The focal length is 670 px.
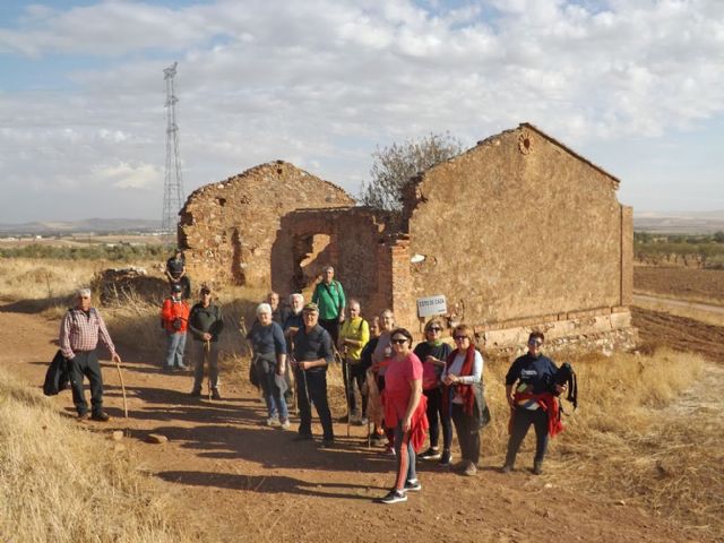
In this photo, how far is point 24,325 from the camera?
15.5m

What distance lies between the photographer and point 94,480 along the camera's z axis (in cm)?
594

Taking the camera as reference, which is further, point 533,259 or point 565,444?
point 533,259

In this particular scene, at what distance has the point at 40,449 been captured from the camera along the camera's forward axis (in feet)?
20.7

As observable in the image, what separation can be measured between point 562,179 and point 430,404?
26.8 feet

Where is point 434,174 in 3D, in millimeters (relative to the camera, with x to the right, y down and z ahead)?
(1274, -1689, 11719)

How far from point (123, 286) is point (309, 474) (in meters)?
12.9

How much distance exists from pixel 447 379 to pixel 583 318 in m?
8.55

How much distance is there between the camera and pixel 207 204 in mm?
21094

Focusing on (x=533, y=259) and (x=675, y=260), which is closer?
(x=533, y=259)

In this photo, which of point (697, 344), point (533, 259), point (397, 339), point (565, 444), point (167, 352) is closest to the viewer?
point (397, 339)

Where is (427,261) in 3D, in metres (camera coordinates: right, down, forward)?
(1.14, -0.17, 11.76)

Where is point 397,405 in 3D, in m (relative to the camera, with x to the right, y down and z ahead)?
(0.33, 1.23, 6.16)

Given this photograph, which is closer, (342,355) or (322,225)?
(342,355)

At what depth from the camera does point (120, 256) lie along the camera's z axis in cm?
4197

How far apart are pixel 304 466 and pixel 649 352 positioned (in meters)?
11.3

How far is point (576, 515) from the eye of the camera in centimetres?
607

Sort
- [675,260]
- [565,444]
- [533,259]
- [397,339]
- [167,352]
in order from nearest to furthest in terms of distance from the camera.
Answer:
1. [397,339]
2. [565,444]
3. [167,352]
4. [533,259]
5. [675,260]

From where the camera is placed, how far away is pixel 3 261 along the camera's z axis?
1183 inches

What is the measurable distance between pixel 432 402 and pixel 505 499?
4.37ft

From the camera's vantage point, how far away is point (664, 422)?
8.70 meters

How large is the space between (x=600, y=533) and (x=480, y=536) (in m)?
1.07

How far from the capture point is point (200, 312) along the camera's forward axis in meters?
9.62
